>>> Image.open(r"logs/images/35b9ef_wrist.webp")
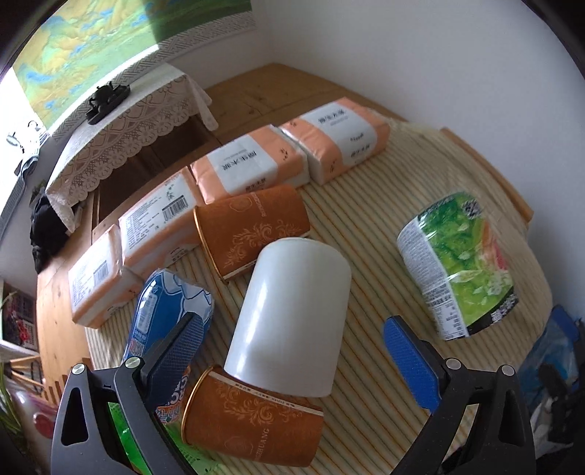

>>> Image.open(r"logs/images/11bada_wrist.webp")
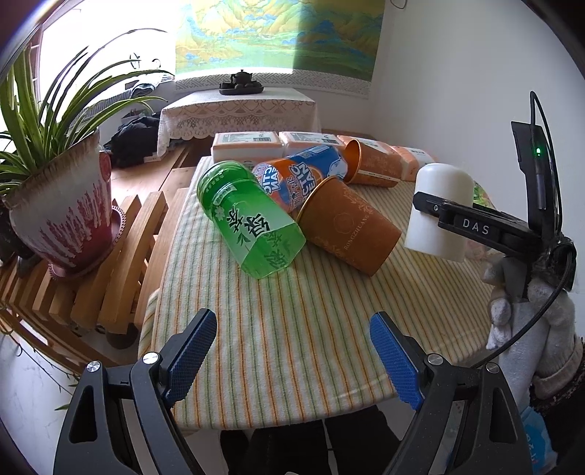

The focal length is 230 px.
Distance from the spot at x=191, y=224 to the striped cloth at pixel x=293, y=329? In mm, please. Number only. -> 167
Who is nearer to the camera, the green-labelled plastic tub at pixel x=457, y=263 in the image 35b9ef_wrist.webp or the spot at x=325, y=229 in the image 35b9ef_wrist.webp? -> green-labelled plastic tub at pixel x=457, y=263 in the image 35b9ef_wrist.webp
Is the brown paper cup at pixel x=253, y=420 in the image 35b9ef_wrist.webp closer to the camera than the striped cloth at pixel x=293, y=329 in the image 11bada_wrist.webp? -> yep
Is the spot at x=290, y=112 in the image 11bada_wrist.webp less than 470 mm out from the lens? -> nope
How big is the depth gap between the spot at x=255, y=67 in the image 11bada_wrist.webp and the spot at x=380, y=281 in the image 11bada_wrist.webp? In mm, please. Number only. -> 970
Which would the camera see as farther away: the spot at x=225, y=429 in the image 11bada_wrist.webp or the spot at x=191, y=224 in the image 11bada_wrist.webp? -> spot at x=191, y=224 in the image 11bada_wrist.webp
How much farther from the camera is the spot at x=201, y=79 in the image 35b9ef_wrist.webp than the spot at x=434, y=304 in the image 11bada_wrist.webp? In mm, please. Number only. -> 866
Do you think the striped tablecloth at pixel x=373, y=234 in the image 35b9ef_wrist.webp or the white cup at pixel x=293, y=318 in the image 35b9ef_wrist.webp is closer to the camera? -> white cup
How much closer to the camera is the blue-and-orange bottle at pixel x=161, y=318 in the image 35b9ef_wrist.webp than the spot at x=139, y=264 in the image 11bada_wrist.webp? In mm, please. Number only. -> 102
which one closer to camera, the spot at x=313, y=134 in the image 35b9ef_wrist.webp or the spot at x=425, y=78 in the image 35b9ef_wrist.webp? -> spot at x=313, y=134 in the image 35b9ef_wrist.webp
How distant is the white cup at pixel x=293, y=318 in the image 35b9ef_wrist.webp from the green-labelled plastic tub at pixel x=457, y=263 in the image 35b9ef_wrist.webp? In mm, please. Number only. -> 115
